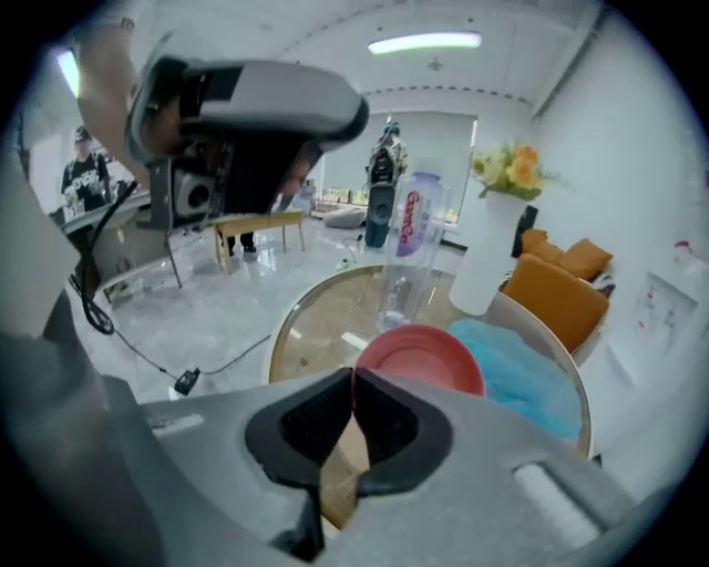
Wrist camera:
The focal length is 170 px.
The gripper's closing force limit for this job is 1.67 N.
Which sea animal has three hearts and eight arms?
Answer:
An octopus has three hearts and eight arms.
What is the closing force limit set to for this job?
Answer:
The closing force limit is set to 1.67 N.
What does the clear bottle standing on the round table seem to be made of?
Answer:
Clear plastic
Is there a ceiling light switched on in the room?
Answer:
Yes, it is on
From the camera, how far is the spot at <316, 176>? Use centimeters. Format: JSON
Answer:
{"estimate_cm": 408}
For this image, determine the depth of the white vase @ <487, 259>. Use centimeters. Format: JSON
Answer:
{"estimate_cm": 27}
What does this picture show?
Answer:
A wide-angle view past a gripper shows a round table with a red dish, a clear bottle, a blue crumpled item and a vase of flowers, in a bright room with people in the background.
